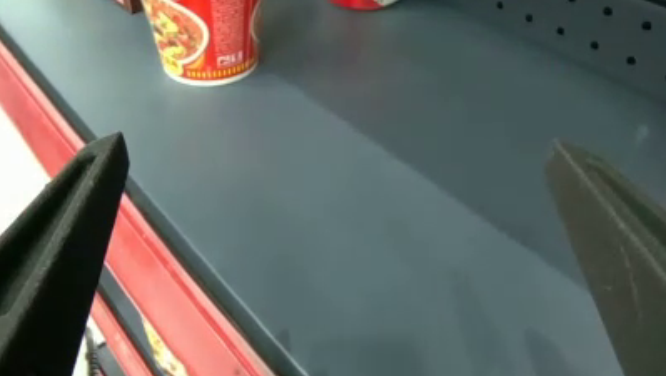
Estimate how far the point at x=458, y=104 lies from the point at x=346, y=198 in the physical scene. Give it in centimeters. 9.8
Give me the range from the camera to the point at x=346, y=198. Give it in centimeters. 27.2
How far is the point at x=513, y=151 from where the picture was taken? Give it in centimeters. 29.6
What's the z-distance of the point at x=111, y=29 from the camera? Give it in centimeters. 37.4
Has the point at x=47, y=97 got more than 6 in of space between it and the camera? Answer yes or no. yes
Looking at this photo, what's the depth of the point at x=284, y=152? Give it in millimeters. 293
